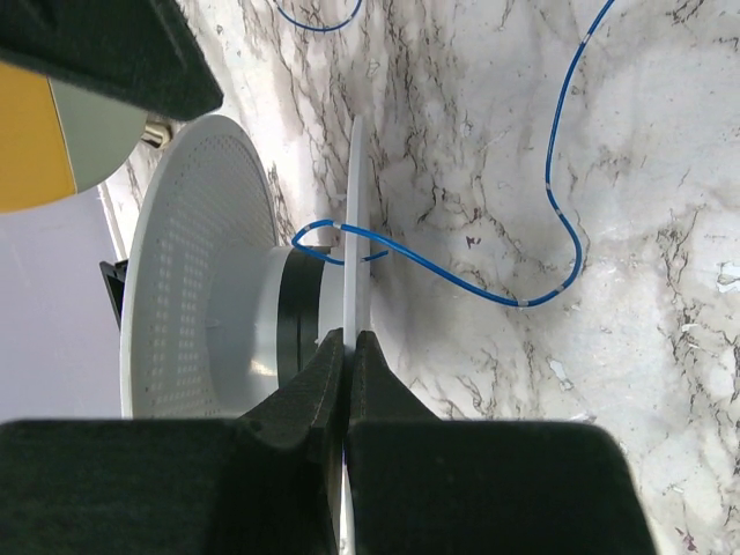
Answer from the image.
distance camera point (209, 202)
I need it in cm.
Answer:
17.9 centimetres.
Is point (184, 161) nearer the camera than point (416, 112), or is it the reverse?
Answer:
Point (184, 161).
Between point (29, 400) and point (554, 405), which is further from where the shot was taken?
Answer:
Point (29, 400).
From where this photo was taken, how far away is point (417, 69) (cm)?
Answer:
24.5 centimetres.
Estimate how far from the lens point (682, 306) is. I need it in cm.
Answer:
20.5 centimetres.
